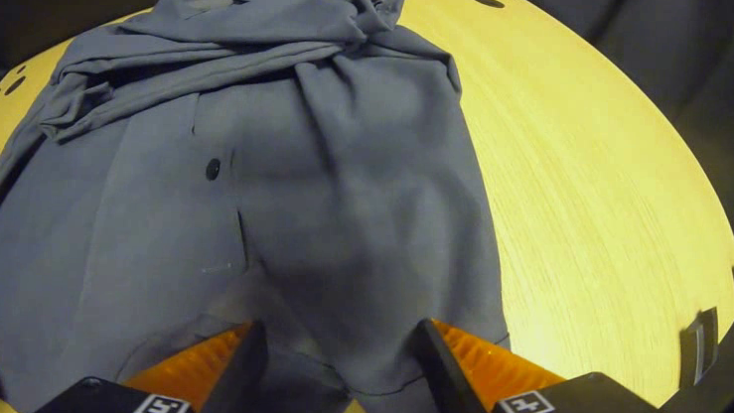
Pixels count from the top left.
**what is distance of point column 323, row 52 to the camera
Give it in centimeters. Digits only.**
22.4

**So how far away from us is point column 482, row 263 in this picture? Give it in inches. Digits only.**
6.2

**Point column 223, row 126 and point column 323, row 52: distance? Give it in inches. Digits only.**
4.1

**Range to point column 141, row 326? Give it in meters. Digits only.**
0.124

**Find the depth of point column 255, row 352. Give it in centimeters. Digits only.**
11.9

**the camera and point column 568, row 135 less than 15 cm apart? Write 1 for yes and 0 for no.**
0

